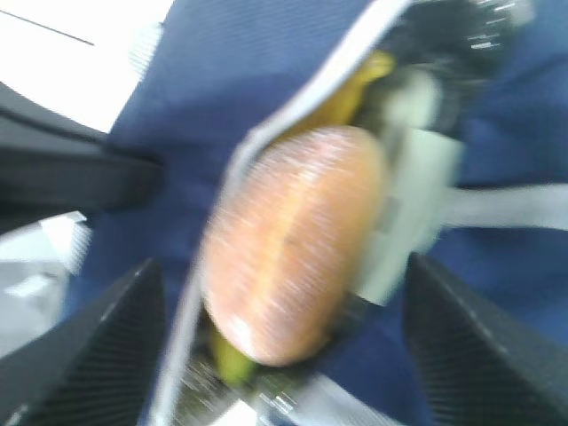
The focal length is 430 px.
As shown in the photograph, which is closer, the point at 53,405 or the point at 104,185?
the point at 53,405

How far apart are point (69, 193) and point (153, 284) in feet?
0.22

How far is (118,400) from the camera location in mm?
91

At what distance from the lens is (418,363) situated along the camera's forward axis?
11.0cm

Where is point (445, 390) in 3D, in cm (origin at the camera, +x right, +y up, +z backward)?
(3.4, -4.2, -9.5)

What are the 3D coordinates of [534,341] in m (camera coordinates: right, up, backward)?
(0.045, -0.026, -0.079)

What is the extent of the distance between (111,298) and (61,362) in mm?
22

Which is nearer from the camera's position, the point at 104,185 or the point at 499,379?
the point at 499,379

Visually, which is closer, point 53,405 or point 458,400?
point 53,405

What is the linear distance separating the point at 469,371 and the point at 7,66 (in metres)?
0.61

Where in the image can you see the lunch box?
[416,201]

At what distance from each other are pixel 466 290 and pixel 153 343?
0.252ft

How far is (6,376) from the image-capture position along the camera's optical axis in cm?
6.8

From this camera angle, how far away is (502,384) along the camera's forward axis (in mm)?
71

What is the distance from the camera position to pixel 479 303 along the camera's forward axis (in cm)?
9.2

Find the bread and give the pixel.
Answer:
[292, 239]

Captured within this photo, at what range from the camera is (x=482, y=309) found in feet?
0.29

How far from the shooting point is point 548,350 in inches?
2.98

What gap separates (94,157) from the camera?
0.507 feet
